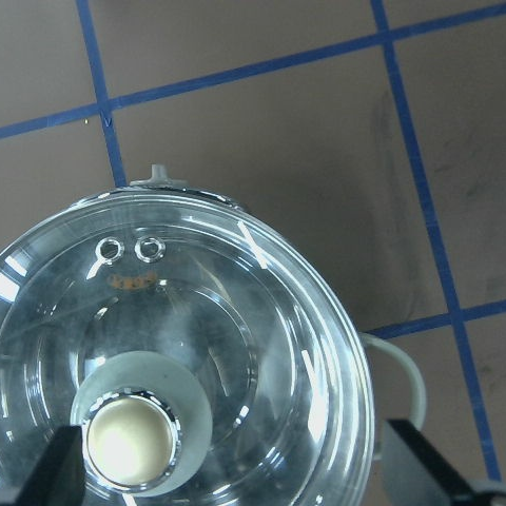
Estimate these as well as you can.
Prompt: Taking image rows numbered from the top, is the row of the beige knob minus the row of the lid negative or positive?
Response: positive

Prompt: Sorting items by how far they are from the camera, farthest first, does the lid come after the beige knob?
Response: no

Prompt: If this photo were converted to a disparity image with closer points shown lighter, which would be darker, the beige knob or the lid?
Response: the lid

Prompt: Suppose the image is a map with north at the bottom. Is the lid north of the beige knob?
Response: no

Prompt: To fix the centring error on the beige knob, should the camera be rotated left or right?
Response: left

